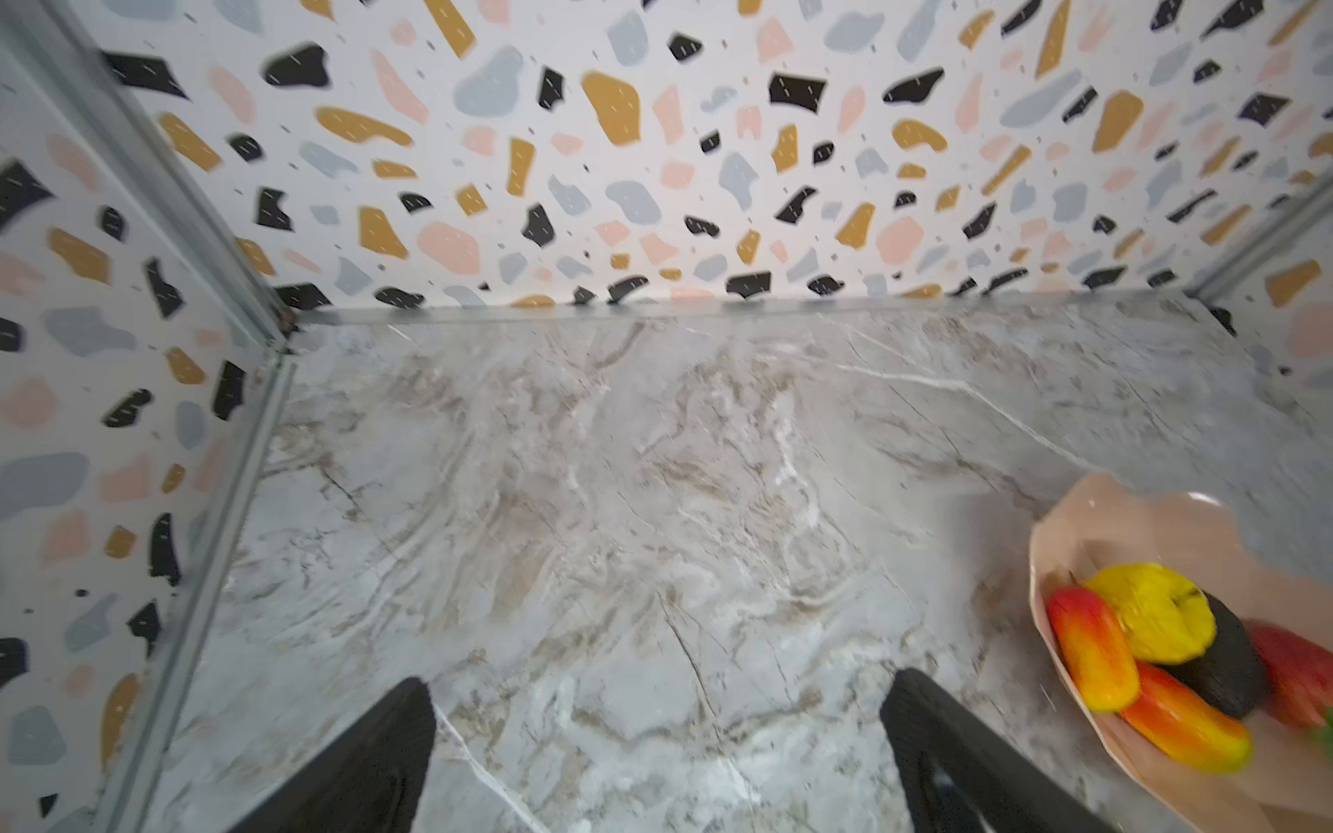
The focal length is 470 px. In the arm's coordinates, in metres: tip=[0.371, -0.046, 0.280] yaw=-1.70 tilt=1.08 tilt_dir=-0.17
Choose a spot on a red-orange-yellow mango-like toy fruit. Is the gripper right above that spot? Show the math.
Red-orange-yellow mango-like toy fruit: pixel (1094, 646)
Spot straight below the gripper: (621, 764)
Gap right in the image: about 0.330 m
Gap up in the image: about 0.061 m
Image right, in the arm's axes = (cos(yaw), sin(yaw)) = (cos(-1.70), sin(-1.70)) = (-0.129, -0.992)
Image up, in the arm's axes = (-sin(yaw), cos(yaw)) = (0.992, -0.129)
Move = gap right * image right + gap up * image up = 0.330 * (-0.129, -0.992) + 0.061 * (0.992, -0.129) = (0.018, -0.335) m
Goal = tip + move = (0.371, -0.046) + (0.018, -0.335) = (0.389, -0.381) m
Length of the move = sqrt(0.018^2 + (-0.335)^2) = 0.335 m
Lined up (within 0.02 m)? 0.335 >= 0.02, so no
